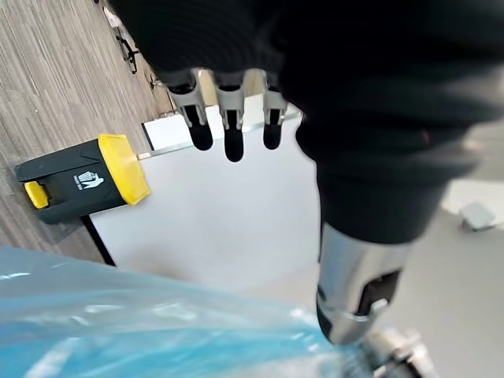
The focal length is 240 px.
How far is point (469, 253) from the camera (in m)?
1.111
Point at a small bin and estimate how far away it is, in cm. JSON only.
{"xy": [88, 177], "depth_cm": 94.9}
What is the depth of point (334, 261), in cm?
9.4
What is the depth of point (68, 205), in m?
0.978
